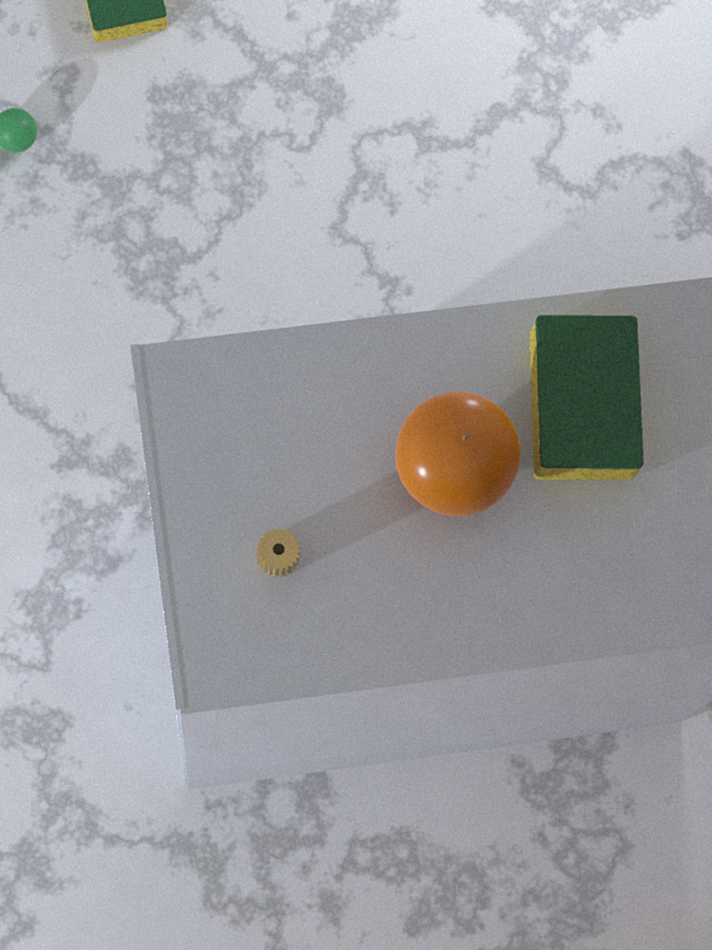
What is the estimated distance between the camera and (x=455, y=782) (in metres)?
1.91

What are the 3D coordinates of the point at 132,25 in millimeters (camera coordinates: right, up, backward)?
(-204, 408, -2037)

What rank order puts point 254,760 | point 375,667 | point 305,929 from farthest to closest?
point 305,929
point 254,760
point 375,667

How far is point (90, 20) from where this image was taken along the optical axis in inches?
80.83

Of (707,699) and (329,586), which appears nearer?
(329,586)

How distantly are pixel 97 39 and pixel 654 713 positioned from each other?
791 millimetres

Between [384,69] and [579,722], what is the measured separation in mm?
643

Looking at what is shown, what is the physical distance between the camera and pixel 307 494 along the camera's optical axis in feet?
4.92

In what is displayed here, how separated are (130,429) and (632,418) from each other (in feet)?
2.01

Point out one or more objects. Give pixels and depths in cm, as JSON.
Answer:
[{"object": "gear", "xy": [282, 545], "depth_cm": 147.0}, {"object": "sponge", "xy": [586, 397], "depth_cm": 149.1}]

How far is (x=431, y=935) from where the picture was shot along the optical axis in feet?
6.16

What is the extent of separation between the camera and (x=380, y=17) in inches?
81.88

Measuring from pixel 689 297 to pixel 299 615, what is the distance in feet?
1.15

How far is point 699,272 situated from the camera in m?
2.04

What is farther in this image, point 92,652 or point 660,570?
point 92,652

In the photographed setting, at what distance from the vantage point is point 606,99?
6.802 ft

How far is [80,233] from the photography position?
6.596 ft

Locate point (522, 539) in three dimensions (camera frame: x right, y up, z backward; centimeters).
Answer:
(11.2, -4.3, -150.2)
